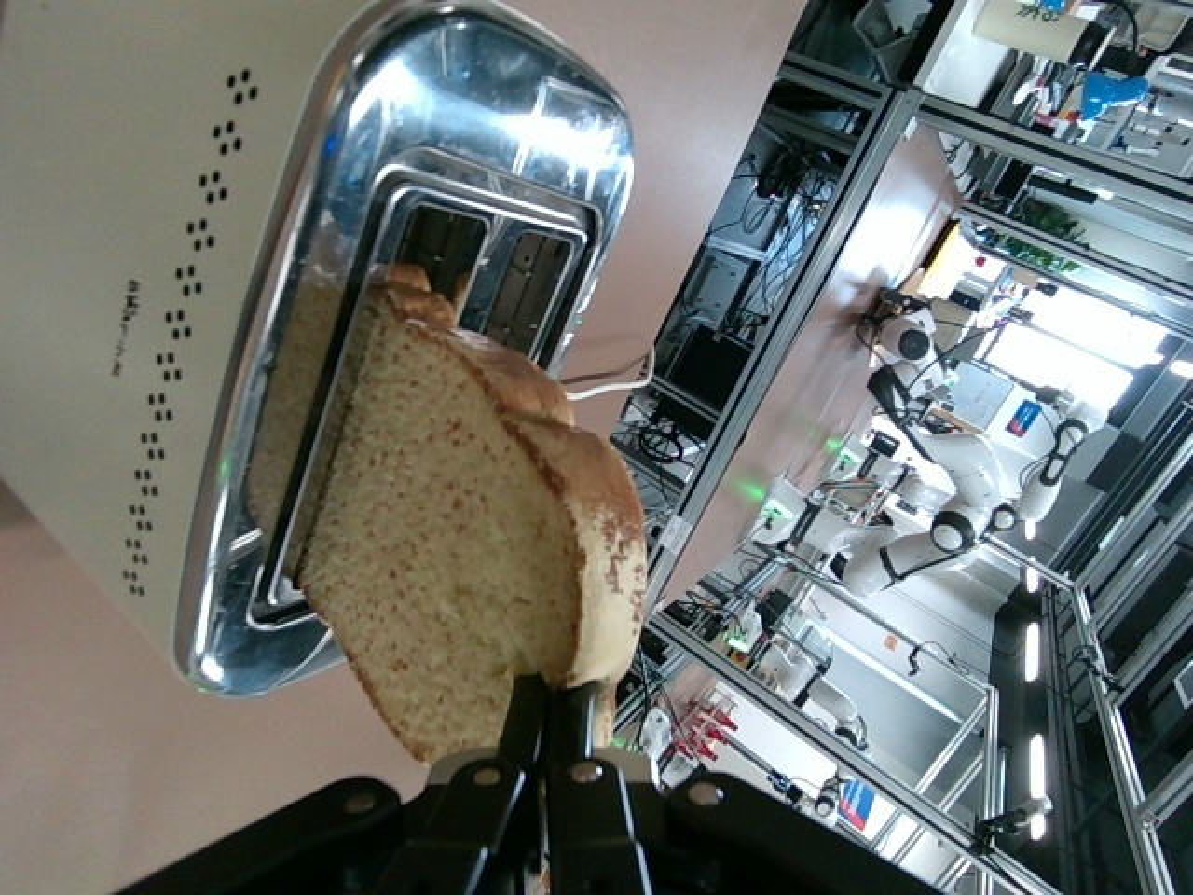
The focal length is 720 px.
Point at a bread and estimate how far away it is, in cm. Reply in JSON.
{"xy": [474, 558], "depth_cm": 16.5}
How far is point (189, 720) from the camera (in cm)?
51.9
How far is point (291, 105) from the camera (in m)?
0.170
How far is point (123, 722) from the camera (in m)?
0.467
